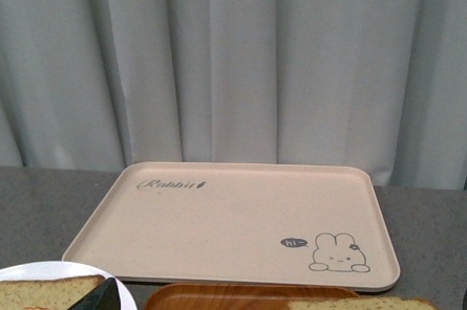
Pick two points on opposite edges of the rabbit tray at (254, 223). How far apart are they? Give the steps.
Actual size ≈ 38.0 cm
Edge pixels: (90, 217), (387, 230)
Apparent size = sqrt((387 - 90)^2 + (230 - 217)^2) = 297 px
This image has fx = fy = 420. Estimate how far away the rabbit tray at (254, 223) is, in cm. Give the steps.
Depth = focal length * actual size / apparent size = 420 * 38.0 / 297 = 53.7 cm
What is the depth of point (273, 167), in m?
0.65
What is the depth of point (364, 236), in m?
0.52
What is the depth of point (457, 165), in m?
0.60
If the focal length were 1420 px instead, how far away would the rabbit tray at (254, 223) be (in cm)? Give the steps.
Depth = focal length * actual size / apparent size = 1420 * 38.0 / 297 = 181.7 cm
